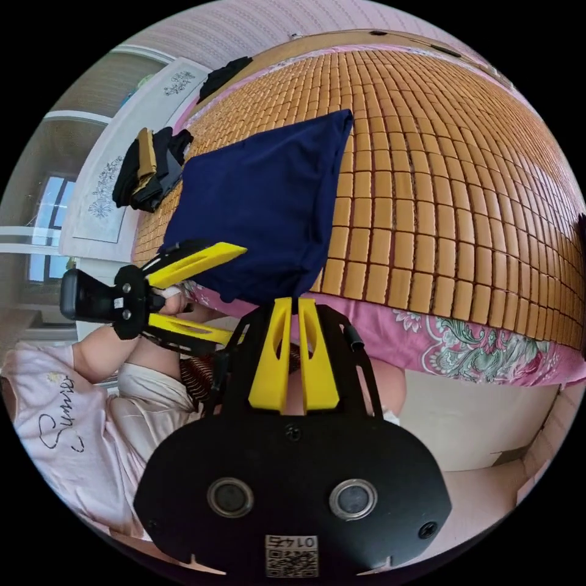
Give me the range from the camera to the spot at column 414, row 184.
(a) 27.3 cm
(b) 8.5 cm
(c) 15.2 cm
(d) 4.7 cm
c
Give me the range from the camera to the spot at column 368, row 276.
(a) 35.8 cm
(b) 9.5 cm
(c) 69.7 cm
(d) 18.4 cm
d
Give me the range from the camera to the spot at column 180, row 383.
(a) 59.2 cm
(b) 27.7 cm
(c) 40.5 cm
c
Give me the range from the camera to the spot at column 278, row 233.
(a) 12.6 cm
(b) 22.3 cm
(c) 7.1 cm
b
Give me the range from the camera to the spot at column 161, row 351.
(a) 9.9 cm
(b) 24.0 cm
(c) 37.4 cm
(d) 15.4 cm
c
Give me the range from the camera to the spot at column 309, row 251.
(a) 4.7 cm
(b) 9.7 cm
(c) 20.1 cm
c
